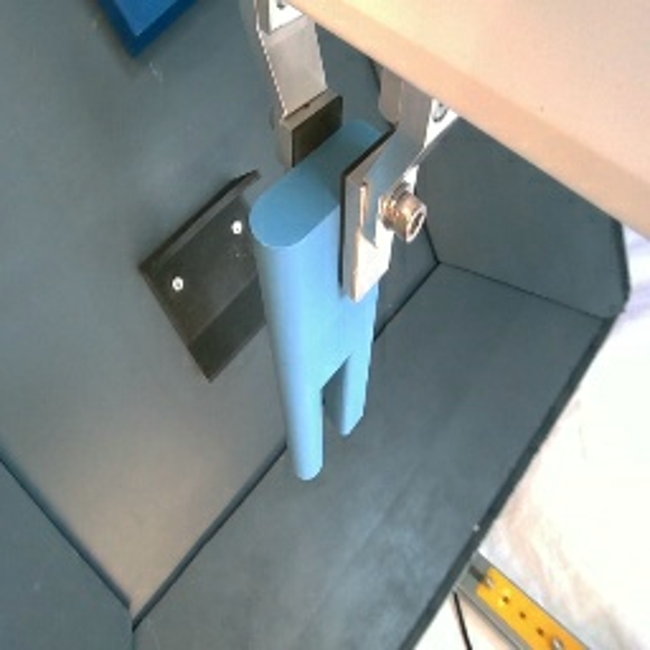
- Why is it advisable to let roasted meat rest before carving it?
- Resting allows the juices to redistribute, so that less liquid is lost when the meat is cut.
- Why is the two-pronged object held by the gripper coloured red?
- The two-pronged object held by the gripper is not red; it is light blue.
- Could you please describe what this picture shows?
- A metal gripper with dark pads holds a light blue, two-pronged object above a dark grey, box-like enclosure that has a black bracket fastened to one of its surfaces.
- I'm checking: the point at (x=206, y=470) further than 0.27 metres from the camera? Format: JSON
- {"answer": true}
- Say how far the point at (x=151, y=153) is from the empty fixture at (x=212, y=295). Use m. Format: JSON
- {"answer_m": 0.119}
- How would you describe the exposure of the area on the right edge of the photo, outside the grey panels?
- Very bright and overexposed.
